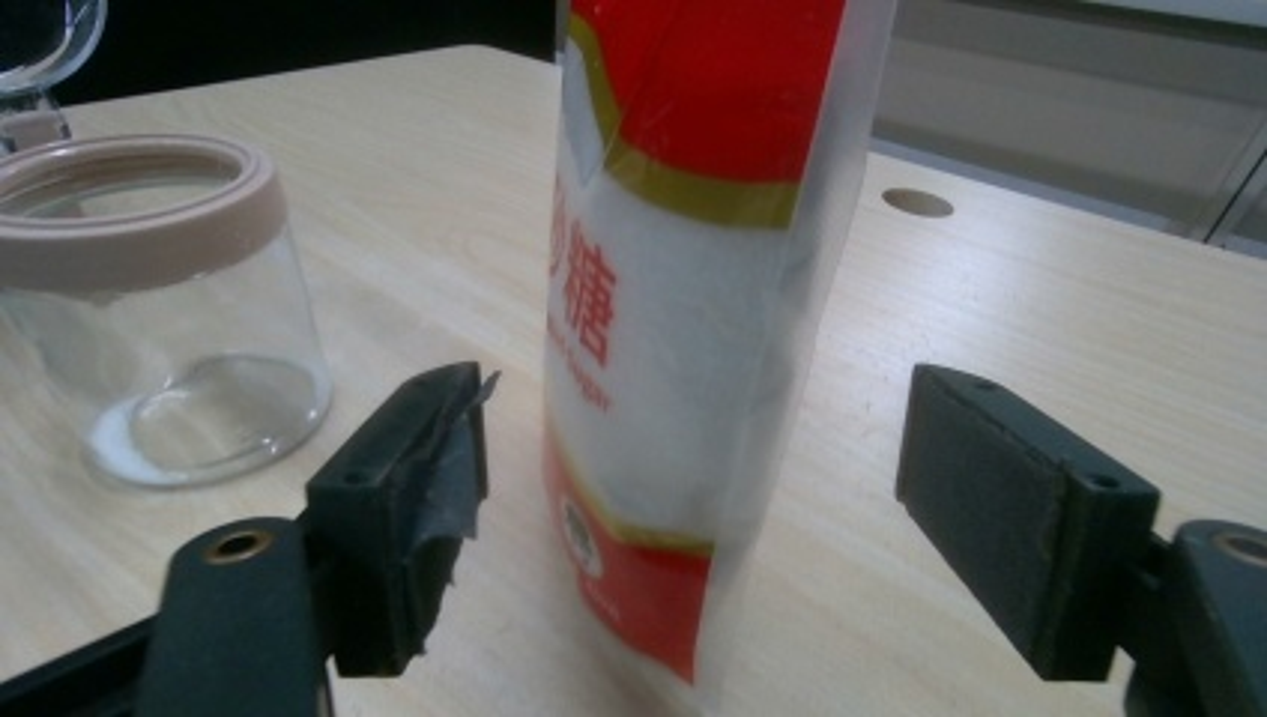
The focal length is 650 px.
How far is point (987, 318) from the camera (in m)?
0.314
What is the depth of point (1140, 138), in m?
0.959
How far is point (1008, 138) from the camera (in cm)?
104.6
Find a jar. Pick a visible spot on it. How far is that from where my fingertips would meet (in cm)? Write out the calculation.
Where the fingertips would meet: pixel (683, 396), depth ≈ 11.2 cm
Jar: pixel (156, 294), depth ≈ 17.1 cm
Forward = object depth − fingertip depth = 17.1 − 11.2 = 5.9 cm
Right of the fingertips ≈ -13.5 cm
Down from the fingertips ≈ -2.3 cm
Straight-line distance = √(forward² + right² + down²) = √(5.9² + (-13.5)² + (-2.3)²) = 14.9 cm
